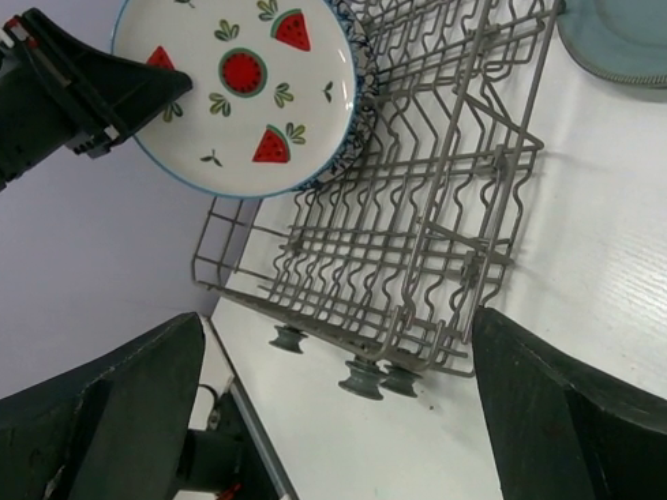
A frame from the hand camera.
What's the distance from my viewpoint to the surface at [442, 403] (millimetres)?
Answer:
381
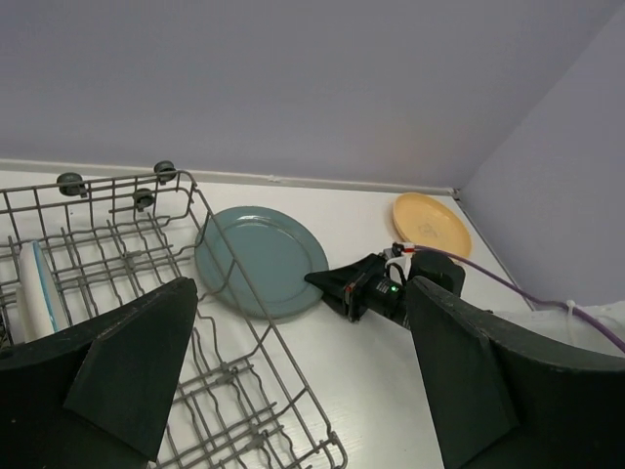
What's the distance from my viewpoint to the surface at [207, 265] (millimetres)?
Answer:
562
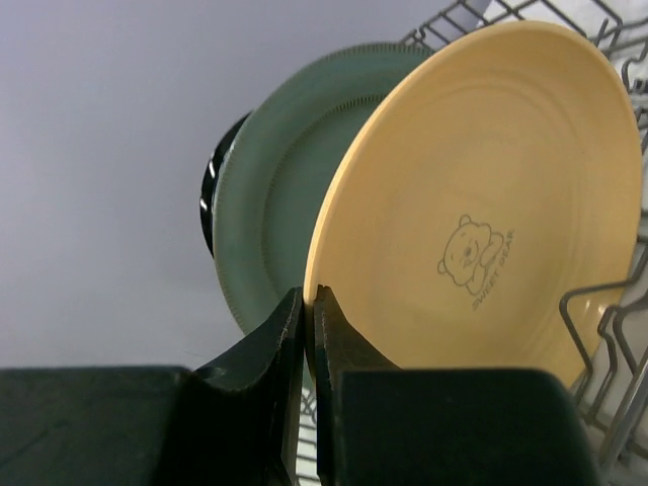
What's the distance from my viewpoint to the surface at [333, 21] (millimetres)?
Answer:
500
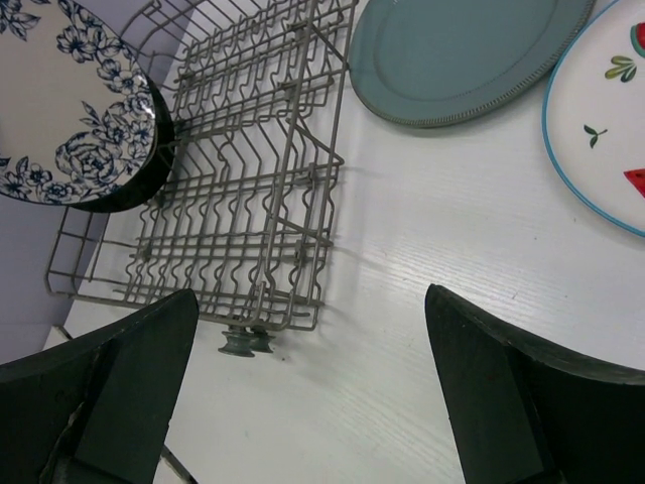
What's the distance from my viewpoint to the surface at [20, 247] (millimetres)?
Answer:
621
